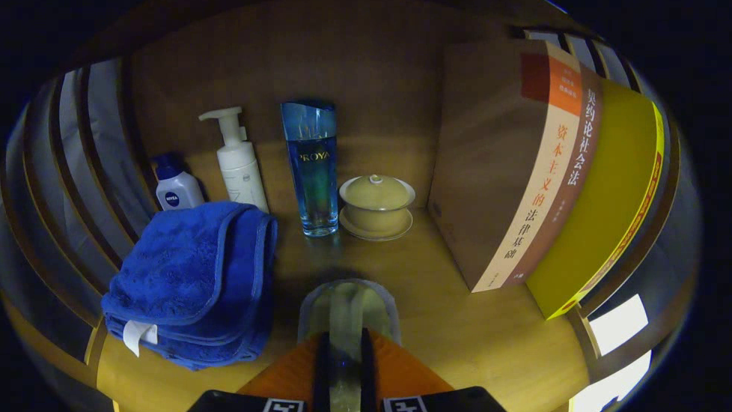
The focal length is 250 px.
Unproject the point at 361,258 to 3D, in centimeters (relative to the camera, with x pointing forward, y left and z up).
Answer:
(28.2, 0.4, -7.0)

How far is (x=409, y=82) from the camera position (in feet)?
0.963

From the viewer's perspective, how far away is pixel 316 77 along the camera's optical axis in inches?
10.99

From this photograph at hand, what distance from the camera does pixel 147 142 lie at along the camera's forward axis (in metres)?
0.275

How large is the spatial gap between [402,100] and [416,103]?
0.021m

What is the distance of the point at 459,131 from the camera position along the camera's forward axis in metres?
0.261

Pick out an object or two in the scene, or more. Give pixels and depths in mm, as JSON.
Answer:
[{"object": "tall blue bottle", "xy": [312, 168], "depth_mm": 258}, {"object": "folded blue towel", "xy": [191, 281], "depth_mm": 154}, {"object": "blue cap", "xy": [168, 166], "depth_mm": 256}, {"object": "wooden countertop", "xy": [453, 334], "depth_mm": 187}, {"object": "wooden back wall", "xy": [334, 56], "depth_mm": 263}, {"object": "white pump bottle", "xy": [238, 162], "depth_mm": 282}]

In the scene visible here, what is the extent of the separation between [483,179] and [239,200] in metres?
0.296

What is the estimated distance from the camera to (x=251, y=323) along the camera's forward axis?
14.9cm

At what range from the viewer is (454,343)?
7.03 inches

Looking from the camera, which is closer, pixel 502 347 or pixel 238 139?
pixel 502 347

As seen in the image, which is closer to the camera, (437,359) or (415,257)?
(437,359)

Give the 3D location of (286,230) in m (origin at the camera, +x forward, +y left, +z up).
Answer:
(0.326, 0.110, -0.037)

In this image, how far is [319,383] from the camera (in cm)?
7.3

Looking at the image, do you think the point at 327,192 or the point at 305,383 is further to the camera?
the point at 327,192

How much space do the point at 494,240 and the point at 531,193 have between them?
66mm

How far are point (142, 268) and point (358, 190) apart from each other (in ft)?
0.849

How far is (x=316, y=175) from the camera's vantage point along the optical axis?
264mm
